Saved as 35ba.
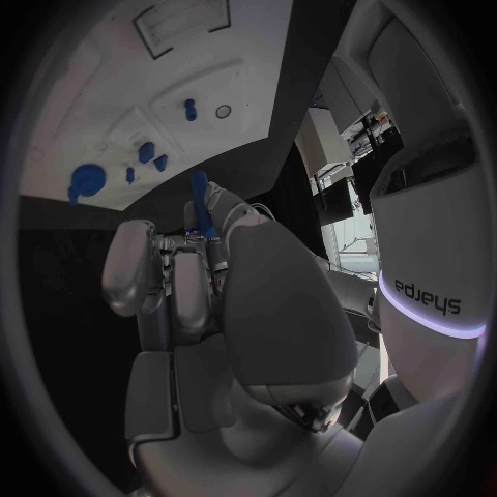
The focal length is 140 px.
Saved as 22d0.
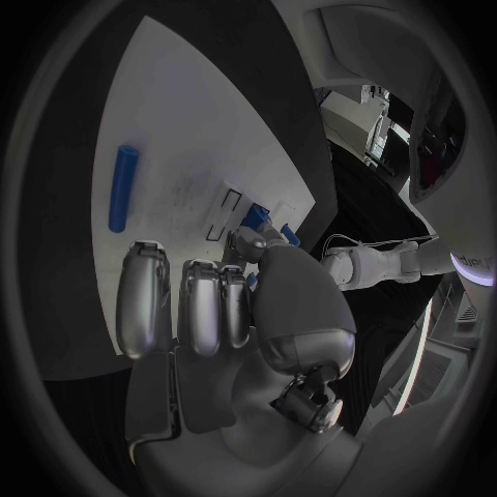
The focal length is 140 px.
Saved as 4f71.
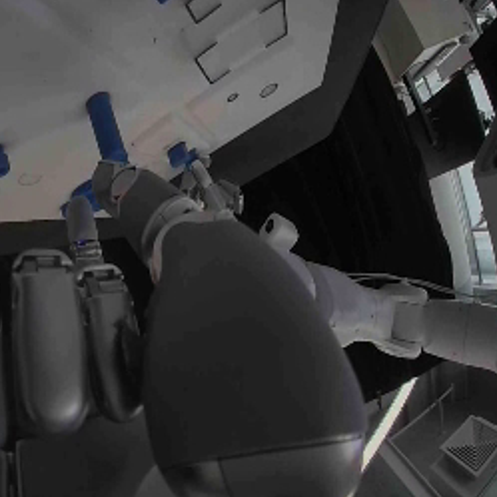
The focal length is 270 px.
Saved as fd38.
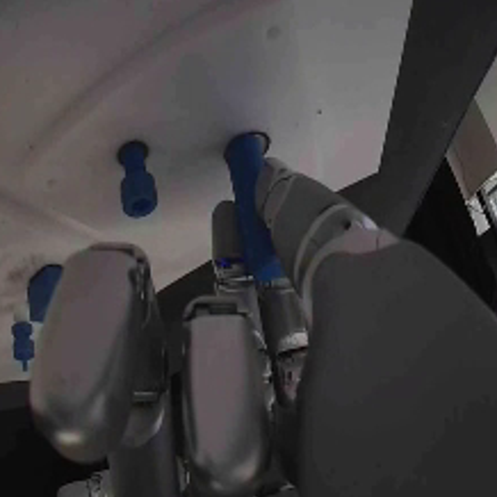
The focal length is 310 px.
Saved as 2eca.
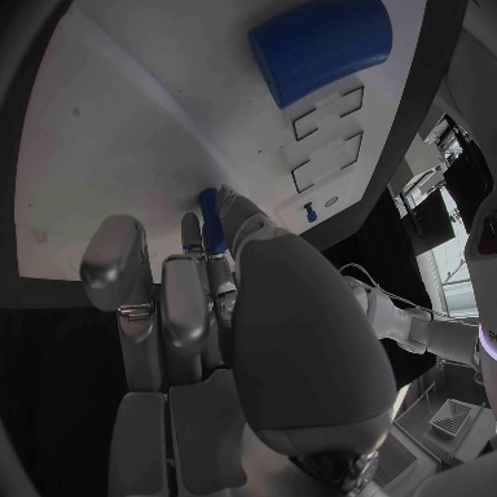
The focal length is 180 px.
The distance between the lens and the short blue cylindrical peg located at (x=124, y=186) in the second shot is 6.8 cm.
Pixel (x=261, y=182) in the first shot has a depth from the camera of 52.9 cm.
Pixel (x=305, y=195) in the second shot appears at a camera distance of 27.1 cm.
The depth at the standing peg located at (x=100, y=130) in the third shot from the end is 14.1 cm.
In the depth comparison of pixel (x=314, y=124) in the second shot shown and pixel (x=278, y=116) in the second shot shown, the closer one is pixel (x=278, y=116) in the second shot shown.
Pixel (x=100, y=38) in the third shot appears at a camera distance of 11.9 cm.
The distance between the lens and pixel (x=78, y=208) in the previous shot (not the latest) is 13.3 cm.
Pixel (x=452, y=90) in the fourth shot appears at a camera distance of 16.4 cm.
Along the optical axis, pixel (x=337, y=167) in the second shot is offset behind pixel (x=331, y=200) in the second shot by 74.6 cm.
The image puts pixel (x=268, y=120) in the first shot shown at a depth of 21.2 cm.
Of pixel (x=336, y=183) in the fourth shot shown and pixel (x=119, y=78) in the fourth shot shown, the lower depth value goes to pixel (x=119, y=78) in the fourth shot shown.
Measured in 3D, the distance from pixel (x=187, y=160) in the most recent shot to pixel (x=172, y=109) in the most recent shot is 3.0 cm.
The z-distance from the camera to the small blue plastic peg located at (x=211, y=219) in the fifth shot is 12.3 cm.
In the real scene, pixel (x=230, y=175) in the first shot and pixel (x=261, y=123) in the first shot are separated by 17.7 cm, point to point.
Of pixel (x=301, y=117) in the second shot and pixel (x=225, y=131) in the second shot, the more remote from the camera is pixel (x=301, y=117) in the second shot.
